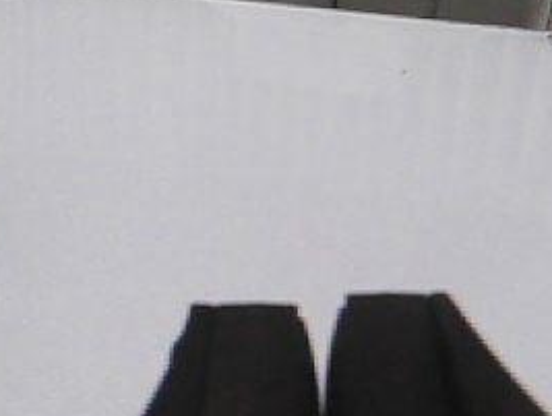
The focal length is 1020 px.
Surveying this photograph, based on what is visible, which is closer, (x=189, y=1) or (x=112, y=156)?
(x=112, y=156)

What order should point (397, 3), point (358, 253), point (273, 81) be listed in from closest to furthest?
point (358, 253), point (273, 81), point (397, 3)

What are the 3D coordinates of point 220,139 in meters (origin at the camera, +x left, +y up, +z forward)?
(0.034, 0.042, 0.622)

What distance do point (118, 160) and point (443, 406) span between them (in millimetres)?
500

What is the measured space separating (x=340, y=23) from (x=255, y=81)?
0.15 meters

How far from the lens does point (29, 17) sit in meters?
0.79

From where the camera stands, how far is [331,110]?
673 mm

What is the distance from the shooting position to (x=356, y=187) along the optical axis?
58.0 centimetres

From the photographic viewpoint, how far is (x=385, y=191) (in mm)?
578

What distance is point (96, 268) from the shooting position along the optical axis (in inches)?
19.21

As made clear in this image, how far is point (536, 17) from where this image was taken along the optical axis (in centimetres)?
99.2

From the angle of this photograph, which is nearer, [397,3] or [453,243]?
[453,243]

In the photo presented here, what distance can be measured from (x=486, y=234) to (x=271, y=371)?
45.1cm

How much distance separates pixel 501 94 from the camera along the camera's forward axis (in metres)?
0.72

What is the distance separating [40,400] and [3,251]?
4.43 inches

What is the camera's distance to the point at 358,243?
525 millimetres

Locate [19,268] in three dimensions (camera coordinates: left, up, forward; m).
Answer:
(0.119, -0.027, 0.483)

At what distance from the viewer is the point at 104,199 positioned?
0.55 meters

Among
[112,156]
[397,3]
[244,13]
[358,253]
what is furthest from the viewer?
[397,3]

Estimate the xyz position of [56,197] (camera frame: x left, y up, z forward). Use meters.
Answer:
(0.116, 0.006, 0.546)

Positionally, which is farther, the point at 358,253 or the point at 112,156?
the point at 112,156

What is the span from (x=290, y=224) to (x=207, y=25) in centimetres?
31.4

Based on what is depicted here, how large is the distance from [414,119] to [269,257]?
0.21 m
